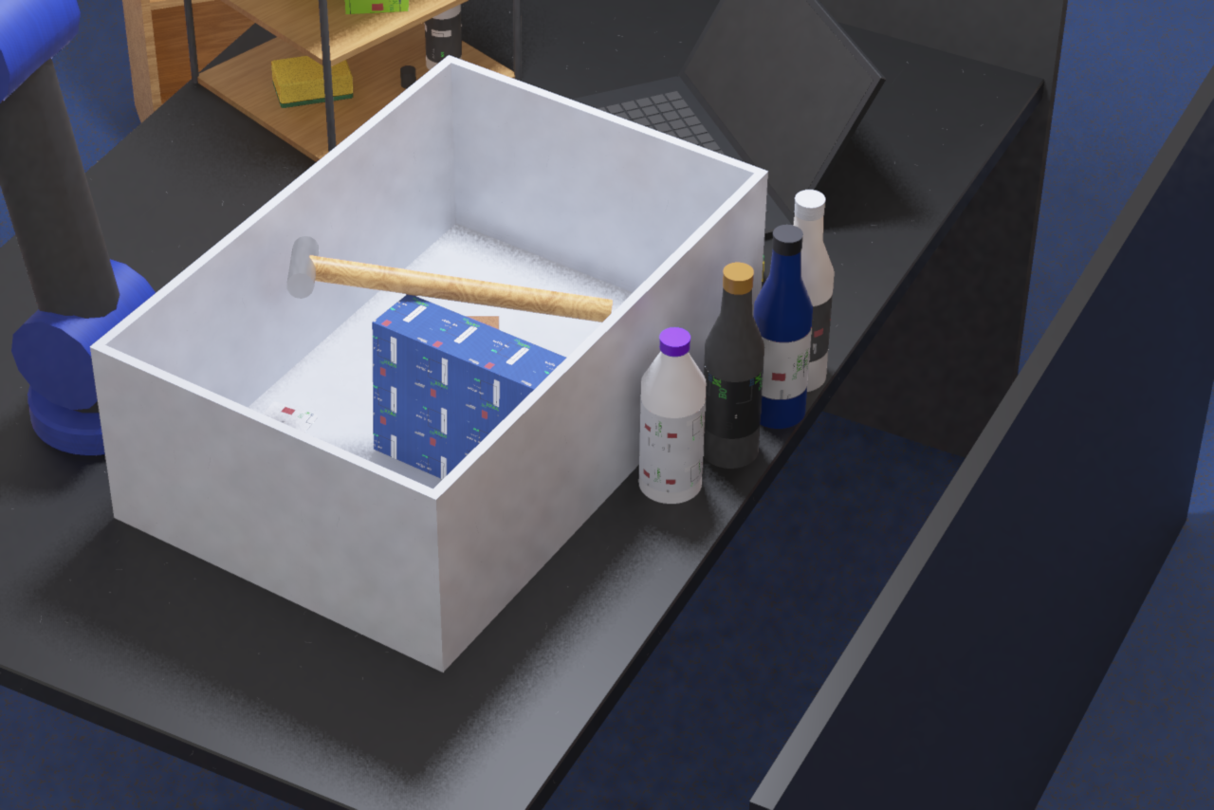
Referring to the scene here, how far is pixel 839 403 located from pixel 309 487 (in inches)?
56.52

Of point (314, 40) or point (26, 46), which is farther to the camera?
point (314, 40)

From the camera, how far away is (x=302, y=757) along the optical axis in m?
2.561

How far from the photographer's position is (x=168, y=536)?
277.1 cm

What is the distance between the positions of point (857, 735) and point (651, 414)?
479 millimetres

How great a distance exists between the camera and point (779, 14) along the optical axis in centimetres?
325.7

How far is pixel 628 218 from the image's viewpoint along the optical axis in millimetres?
3028

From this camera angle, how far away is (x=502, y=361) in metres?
2.738

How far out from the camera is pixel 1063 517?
2.959 m

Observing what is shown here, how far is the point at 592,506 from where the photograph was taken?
2.809 meters

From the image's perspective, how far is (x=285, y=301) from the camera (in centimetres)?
292.2

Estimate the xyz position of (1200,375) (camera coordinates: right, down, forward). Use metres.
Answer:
(0.739, -0.037, 3.489)

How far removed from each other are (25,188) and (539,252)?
649mm

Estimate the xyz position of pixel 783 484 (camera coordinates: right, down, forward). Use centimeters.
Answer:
(24.0, 10.8, 380.4)

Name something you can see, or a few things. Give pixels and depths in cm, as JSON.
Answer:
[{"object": "bottle", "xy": [671, 422], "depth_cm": 276.0}, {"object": "box", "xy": [446, 382], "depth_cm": 276.8}]

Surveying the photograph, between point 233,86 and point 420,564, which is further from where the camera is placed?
point 233,86

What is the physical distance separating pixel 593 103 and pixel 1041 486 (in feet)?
2.751

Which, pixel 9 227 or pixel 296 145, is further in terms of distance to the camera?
pixel 9 227
